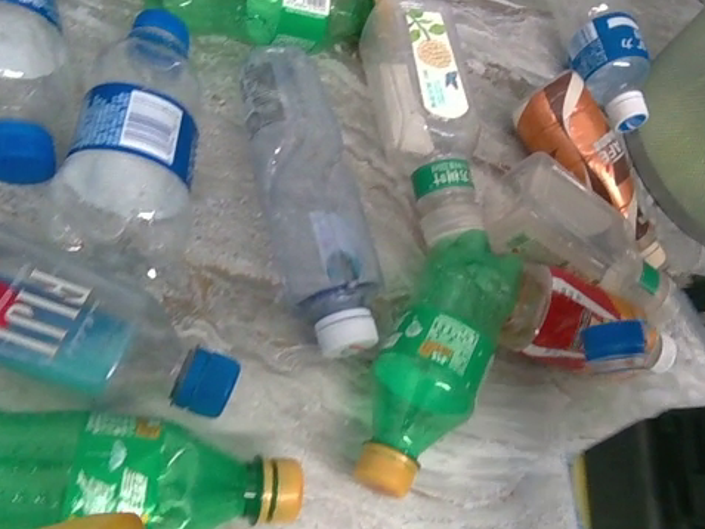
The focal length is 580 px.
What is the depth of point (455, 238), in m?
0.36
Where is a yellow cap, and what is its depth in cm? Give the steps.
Pixel: (385, 469)
Opposite edges: (359, 460), (413, 481)
Size in the image = √((413 - 359)² + (481 - 460)²) = 58 px
Real size ≈ 2.9 cm
Distance from the camera = focal length × real size / size in the image = 580 × 2.9 / 58 = 29.0 cm
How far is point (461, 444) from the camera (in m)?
0.36
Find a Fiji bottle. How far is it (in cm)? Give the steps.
Pixel: (30, 311)
Opposite edges: (60, 384), (98, 276)
Size in the image = √((98 - 60)² + (384 - 276)²) = 114 px
Real size ≈ 4.8 cm
Distance from the camera = focal length × real size / size in the image = 580 × 4.8 / 114 = 24.4 cm
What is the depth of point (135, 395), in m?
0.28
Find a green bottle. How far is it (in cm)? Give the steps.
Pixel: (430, 368)
Opposite edges: (387, 344), (480, 380)
Size in the image = √((480 - 387)² + (380 - 344)²) = 100 px
Real size ≈ 5.3 cm
Distance from the camera = focal length × real size / size in the image = 580 × 5.3 / 100 = 30.7 cm
